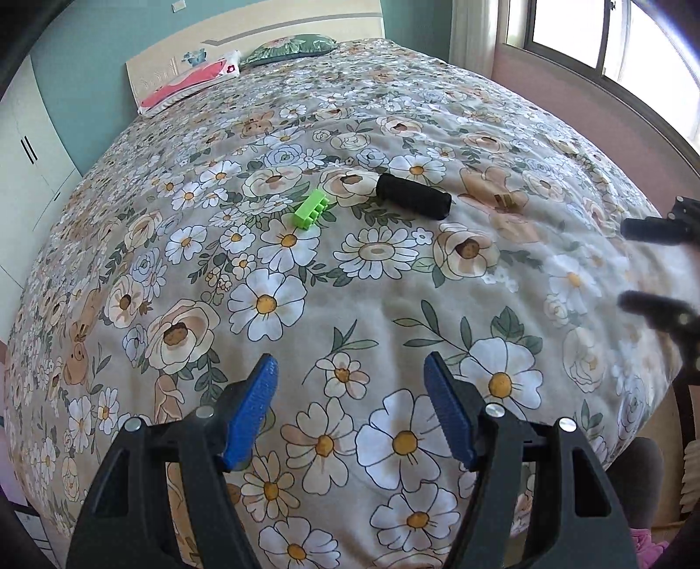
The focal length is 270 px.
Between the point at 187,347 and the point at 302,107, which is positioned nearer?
the point at 187,347

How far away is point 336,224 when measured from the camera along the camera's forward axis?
0.955 feet

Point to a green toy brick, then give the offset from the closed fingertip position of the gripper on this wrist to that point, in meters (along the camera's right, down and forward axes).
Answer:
[312,208], offset (-0.044, -0.124, 0.150)

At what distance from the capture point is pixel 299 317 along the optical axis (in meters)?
0.227

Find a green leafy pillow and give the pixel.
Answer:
(290, 47)

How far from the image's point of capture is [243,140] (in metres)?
0.445

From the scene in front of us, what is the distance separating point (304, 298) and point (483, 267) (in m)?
0.173

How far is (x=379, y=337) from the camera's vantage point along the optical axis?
0.213m

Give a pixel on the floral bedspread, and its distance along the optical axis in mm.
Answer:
[372,306], 229 mm

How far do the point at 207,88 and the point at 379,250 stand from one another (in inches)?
59.43

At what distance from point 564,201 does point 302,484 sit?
0.457 m

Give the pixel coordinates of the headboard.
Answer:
[280, 26]

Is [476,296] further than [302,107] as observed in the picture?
No

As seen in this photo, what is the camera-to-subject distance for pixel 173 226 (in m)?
0.310

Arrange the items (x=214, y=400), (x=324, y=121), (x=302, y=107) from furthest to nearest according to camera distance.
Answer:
1. (x=302, y=107)
2. (x=324, y=121)
3. (x=214, y=400)

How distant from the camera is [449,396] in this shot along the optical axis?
3.48 inches

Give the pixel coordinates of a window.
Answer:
(612, 35)

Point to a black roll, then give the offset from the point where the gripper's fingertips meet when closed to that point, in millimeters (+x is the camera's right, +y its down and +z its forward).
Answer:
[414, 196], offset (68, -139, 145)

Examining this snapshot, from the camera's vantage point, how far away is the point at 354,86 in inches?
23.44

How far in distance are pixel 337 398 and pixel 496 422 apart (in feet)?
0.439

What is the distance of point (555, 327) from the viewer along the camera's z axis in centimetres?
19.0

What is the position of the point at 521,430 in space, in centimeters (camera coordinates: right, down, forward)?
(5.2, 4.3, 6.2)

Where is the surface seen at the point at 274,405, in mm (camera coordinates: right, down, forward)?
(-59, 86, 182)
